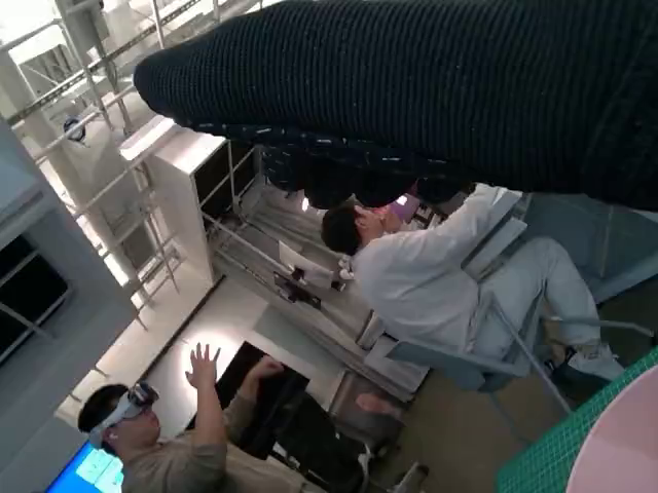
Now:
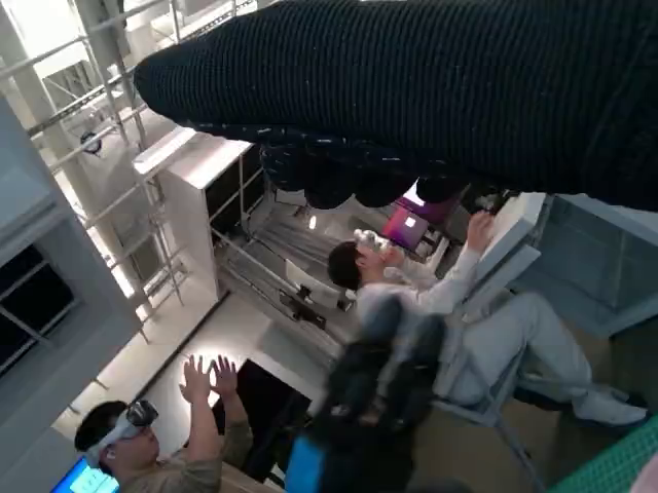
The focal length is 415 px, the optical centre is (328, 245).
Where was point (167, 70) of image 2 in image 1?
on the gripper
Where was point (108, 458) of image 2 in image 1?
[111, 438]
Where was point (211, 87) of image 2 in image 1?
on the gripper
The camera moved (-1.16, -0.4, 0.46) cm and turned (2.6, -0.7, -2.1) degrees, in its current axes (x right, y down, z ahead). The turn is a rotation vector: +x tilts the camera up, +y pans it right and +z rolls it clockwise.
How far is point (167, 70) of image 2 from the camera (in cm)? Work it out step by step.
Same point in image 1: it moves with the camera, so can't triangulate
Estimated depth ≈ 8.0 cm
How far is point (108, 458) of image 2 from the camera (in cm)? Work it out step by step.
Same point in image 1: (111, 438)
Lens distortion: small
Corrected for the turn = (111, 438) rotated by (-2.6, 0.7, 2.1) degrees = (105, 452)
Disparity in y = 452 − 458 = -6 px, too small to triangulate
Estimated depth ≈ 95.8 cm
